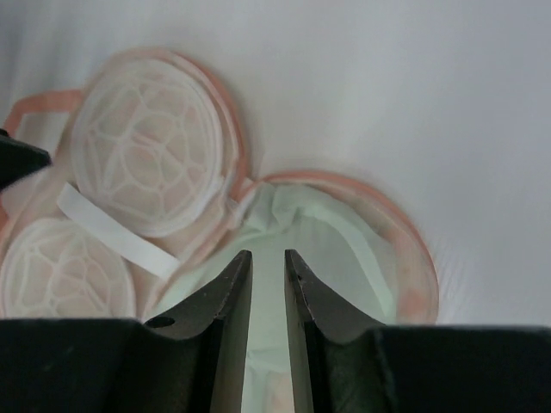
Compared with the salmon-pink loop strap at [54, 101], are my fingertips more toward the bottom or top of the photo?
The fingertips are nearer the bottom of the photo than the salmon-pink loop strap at [54, 101].
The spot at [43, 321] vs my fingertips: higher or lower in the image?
The spot at [43, 321] is lower in the image.
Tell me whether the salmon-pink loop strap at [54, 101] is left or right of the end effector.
I'd say left.
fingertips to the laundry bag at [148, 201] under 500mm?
Yes.
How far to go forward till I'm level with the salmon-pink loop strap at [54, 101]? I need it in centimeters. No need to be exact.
22cm along the approach axis.
